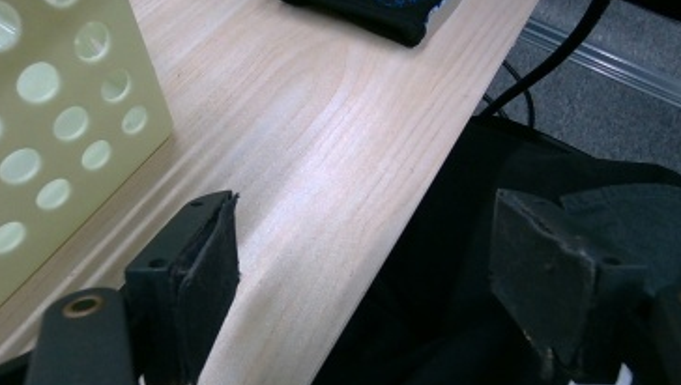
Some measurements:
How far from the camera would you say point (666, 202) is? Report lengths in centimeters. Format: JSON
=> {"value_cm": 25}
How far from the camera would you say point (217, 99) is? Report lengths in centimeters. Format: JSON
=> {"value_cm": 16}
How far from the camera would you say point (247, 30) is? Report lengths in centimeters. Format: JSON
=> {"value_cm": 17}
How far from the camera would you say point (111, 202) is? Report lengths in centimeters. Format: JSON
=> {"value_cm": 13}
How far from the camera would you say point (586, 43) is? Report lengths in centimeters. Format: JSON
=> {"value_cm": 129}
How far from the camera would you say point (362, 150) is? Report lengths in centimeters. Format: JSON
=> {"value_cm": 15}
